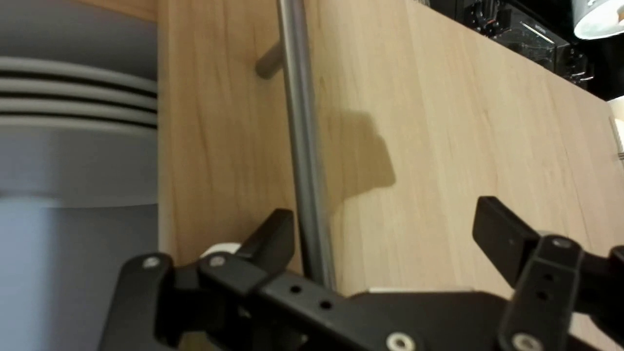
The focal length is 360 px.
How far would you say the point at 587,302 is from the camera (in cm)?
11.4

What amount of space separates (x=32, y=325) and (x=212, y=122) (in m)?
0.296

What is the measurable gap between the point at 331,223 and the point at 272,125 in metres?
0.056

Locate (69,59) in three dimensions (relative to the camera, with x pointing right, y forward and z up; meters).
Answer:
(-0.111, 0.163, 0.053)

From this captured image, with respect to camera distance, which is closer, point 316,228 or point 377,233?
point 316,228

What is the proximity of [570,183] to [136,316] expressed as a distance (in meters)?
0.420

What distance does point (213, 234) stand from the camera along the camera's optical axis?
142 millimetres

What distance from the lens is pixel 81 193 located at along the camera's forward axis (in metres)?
0.286

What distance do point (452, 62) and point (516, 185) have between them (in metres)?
0.116

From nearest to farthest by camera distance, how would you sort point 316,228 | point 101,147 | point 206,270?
1. point 206,270
2. point 316,228
3. point 101,147

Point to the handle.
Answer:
(305, 146)

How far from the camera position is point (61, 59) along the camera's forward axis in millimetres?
162

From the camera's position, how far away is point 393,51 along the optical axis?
0.787 ft

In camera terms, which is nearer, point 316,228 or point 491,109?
point 316,228

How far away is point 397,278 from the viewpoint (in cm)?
19.5

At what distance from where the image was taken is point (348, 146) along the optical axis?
197 millimetres

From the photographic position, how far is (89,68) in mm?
159

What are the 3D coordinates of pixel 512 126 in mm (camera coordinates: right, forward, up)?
(178, 321, 44)
